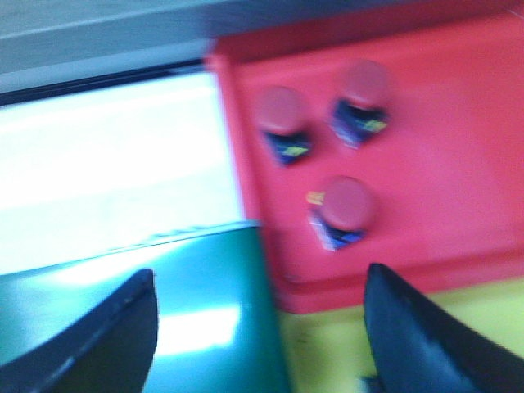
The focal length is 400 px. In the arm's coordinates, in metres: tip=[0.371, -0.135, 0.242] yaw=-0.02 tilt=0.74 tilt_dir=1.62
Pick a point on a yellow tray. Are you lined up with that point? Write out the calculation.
Yellow tray: at (327, 353)
Going straight down, the gripper lands at: (285, 325)
Offset right in the picture ≈ 0.031 m
Offset up in the picture ≈ -0.017 m
Picture right, in the arm's axes = (cos(yaw), sin(yaw)) = (cos(-0.02), sin(-0.02)) = (1.000, -0.020)
Picture up, in the arm's axes = (-sin(yaw), cos(yaw)) = (0.020, 1.000)
Move = offset right × picture right + offset up × picture up = 0.031 × (1.000, -0.020) + (-0.017) × (0.020, 1.000) = (0.031, -0.018) m
New position = tip + move = (0.371, -0.135) + (0.031, -0.018) = (0.402, -0.153) m
Distance to move = √(0.031² + (-0.018)²) = 0.036 m
Lined up (within 0.02 m)? 0.036 ≥ 0.02, so no
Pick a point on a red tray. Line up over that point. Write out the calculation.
Red tray: at (458, 147)
Going straight down, the gripper lands at: (285, 325)
Offset right in the picture ≈ 0.158 m
Offset up in the picture ≈ 0.150 m
Picture right, in the arm's axes = (cos(yaw), sin(yaw)) = (cos(-0.02), sin(-0.02)) = (1.000, -0.020)
Picture up, in the arm's axes = (-sin(yaw), cos(yaw)) = (0.020, 1.000)
Move = offset right × picture right + offset up × picture up = 0.158 × (1.000, -0.020) + 0.150 × (0.020, 1.000) = (0.161, 0.147) m
New position = tip + move = (0.371, -0.135) + (0.161, 0.147) = (0.532, 0.012) m
Distance to move = √(0.161² + 0.147²) = 0.218 m
Lined up to begin with (within 0.02 m)? 0.218 ≥ 0.02, so no
